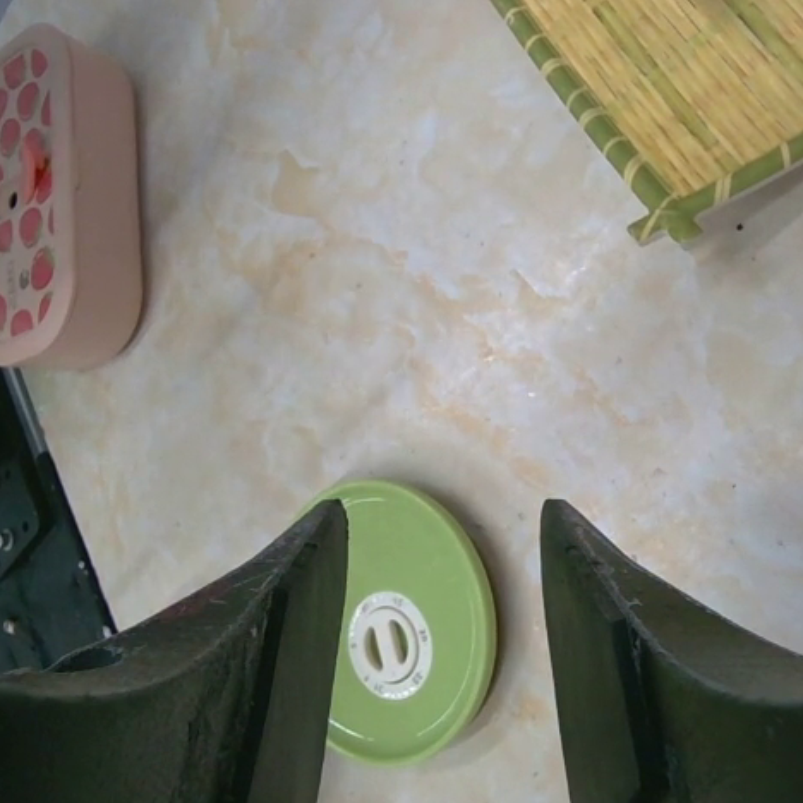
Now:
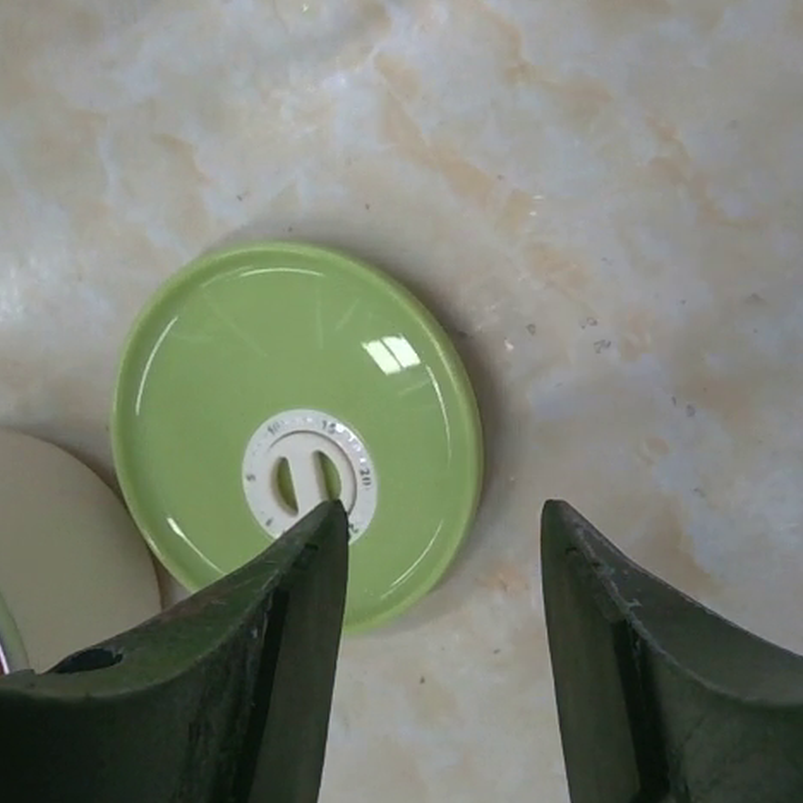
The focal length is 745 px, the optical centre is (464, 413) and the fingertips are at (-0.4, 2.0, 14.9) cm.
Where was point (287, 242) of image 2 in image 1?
[365, 480]
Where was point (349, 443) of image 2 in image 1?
[411, 612]
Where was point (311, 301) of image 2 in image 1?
[381, 517]
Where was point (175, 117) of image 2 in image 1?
[303, 414]
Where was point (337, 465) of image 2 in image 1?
[404, 629]
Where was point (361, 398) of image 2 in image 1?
[415, 579]
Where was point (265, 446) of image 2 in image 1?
[361, 621]
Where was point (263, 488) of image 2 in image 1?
[361, 652]
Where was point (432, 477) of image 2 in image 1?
[463, 630]
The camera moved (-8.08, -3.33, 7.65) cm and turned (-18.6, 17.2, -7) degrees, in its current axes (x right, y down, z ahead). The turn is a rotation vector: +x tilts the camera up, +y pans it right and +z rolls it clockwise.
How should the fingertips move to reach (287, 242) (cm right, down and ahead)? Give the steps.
Match in image 1: (365, 480)
Lens distortion: small
With the camera's turn undone = (365, 480) rotated by (18.6, -17.2, 7) degrees = (120, 199)
Disparity in x = 120 − 287 = -167 px
Pixels from centre = 120 − 464 = -344 px
Depth = (focal length × move right − pixels from centre × move ahead) ÷ disparity = (745 × (-8.08) − (-344) × 7.65) ÷ (-167) = (-6019.6 − (-2631.6)) ÷ (-167) = -3388 ÷ (-167) = 20.3 cm
Right of the camera = (x − centre x) × depth ÷ focal length = (287 − 464) × 20.3 ÷ 745 = -4.8 cm
Down from the camera = (y − centre y) × depth ÷ focal length = (242 − 413) × 20.3 ÷ 745 = -4.7 cm
From the fingertips = (right, down, depth) − fingertips = (-4.8, -4.7, 20.3) − (-0.4, 2.0, 14.9) = (-4.4, -6.7, 5.4) cm
Would closing now pinch that exact spot? no
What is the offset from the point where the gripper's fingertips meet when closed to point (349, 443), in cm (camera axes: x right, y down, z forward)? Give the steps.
Match in image 1: (411, 612)
Lens distortion: small
With the camera's turn undone = (411, 612) rotated by (18.6, -17.2, 7) degrees = (168, 347)
Disparity in x = 168 − 349 = -181 px
Pixels from centre = 168 − 464 = -296 px
Depth = (focal length × move right − pixels from centre × move ahead) ÷ disparity = (745 × (-8.08) − (-296) × 7.65) ÷ (-181) = (-6019.6 − (-2264.4)) ÷ (-181) = -3755.2 ÷ (-181) = 20.7 cm
Right of the camera = (x − centre x) × depth ÷ focal length = (349 − 464) × 20.7 ÷ 745 = -3.2 cm
Down from the camera = (y − centre y) × depth ÷ focal length = (443 − 413) × 20.7 ÷ 745 = 0.8 cm
From the fingertips = (right, down, depth) − fingertips = (-3.2, 0.8, 20.7) − (-0.4, 2.0, 14.9) = (-2.8, -1.2, 5.8) cm
Would closing now pinch that exact spot? no
